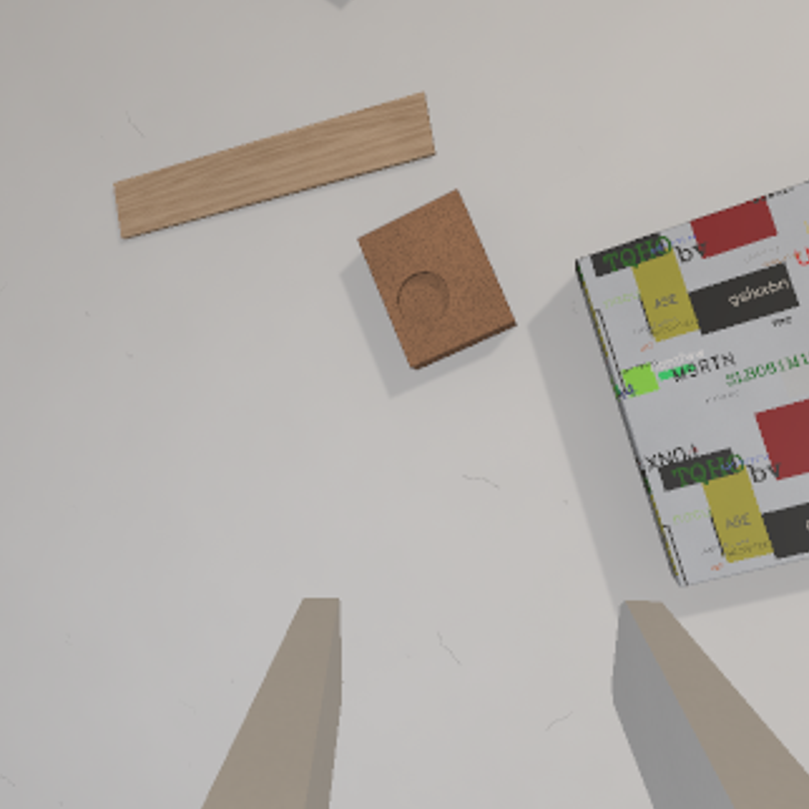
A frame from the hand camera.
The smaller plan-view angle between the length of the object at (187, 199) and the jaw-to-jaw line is 10°.
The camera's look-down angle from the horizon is 77°.
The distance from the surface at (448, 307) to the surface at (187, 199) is 17 cm.
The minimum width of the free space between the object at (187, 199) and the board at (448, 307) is 3 cm.
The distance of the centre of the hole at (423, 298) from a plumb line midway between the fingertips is 11 cm.
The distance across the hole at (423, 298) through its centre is 3 cm.
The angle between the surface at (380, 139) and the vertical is 90°.
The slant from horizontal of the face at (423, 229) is 0°.
